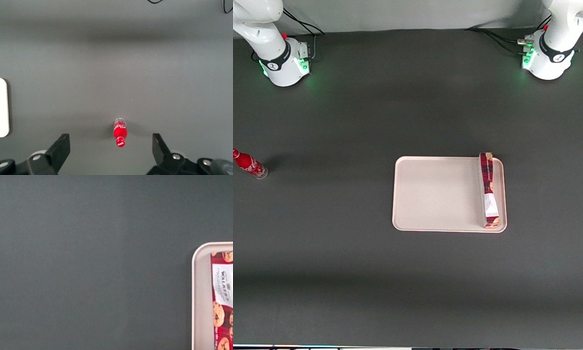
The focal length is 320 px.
Pixel (105, 200) to pixel (56, 319), how far? Report lengths in inches. A rough figure will do. About 9 inches.
Depth reading at pixel (105, 200)? Report lengths in inches. A rough figure will do. It's about 23 inches away.
I'd like the distance from the camera to pixel (56, 319). Report lengths in inches. A rough figure will do. Approximately 24 inches.
Depth estimate for pixel (23, 301), please. Report lengths in inches. A rough figure will do. 24 inches from the camera.
Say how far pixel (74, 305) is from pixel (51, 212). Report lengths in inches. A rough figure will do. Around 7 inches.
Tell me the distance from the viewpoint to pixel (183, 206). Report lengths in inches. A rough figure will do. It's roughly 23 inches from the lens.
